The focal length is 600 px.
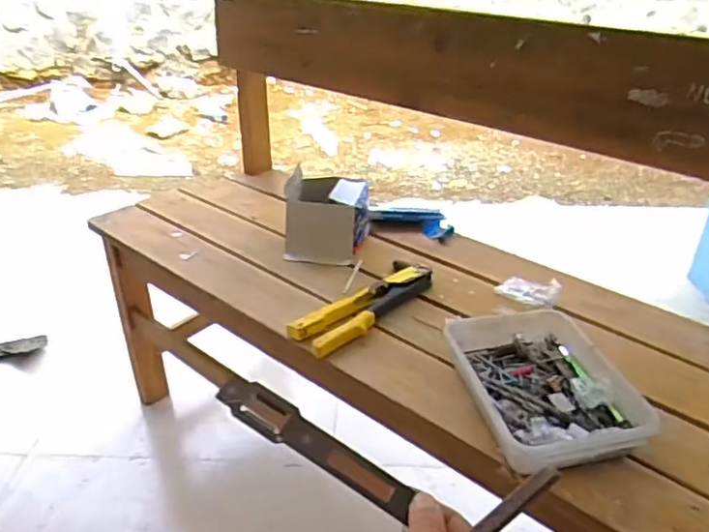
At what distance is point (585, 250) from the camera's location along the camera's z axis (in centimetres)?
209.2

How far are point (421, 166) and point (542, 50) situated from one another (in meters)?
2.048

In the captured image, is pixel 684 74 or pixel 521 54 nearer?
pixel 684 74

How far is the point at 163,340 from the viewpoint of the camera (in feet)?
3.776

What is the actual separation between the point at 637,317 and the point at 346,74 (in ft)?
2.022

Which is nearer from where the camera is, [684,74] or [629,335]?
[684,74]

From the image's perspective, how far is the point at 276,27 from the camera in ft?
3.629

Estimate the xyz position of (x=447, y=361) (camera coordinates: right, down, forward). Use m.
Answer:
(0.119, 0.122, 0.774)

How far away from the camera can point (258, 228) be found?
1106 millimetres

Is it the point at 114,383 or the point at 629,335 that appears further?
the point at 114,383

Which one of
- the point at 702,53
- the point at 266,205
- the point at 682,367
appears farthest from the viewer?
the point at 266,205

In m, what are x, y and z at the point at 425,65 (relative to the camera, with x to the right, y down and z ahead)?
(0.107, -0.304, 0.916)

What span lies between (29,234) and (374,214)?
1694mm

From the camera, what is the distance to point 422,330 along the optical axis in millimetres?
830

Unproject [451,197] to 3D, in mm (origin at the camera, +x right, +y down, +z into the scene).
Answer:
(418, -295, 2610)

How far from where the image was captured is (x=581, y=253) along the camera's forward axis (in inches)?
81.87

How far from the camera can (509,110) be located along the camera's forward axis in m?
0.860

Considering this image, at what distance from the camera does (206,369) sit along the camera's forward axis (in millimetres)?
1094

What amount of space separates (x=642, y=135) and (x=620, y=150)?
3.3cm

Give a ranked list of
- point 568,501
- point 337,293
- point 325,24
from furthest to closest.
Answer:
point 325,24 → point 337,293 → point 568,501

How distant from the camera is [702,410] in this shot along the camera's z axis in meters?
0.722

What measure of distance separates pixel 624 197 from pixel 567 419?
2192mm

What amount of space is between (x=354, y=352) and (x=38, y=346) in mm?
1048
